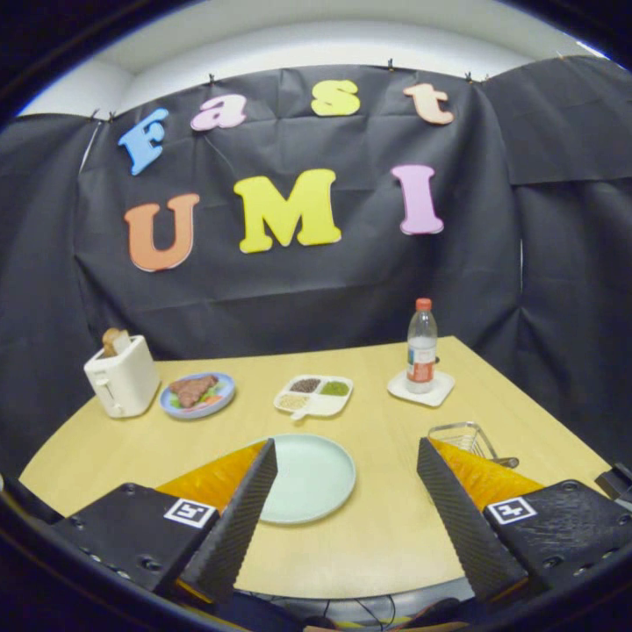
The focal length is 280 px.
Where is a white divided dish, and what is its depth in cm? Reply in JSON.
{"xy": [313, 395], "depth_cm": 60.9}
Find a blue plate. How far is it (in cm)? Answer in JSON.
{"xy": [197, 395], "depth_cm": 57.0}
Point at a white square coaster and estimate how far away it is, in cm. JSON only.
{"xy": [428, 398], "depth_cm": 56.3}
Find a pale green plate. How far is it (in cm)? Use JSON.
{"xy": [311, 478], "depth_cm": 36.2}
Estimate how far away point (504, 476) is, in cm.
8.9
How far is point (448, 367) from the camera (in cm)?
70.8
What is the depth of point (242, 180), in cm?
81.4
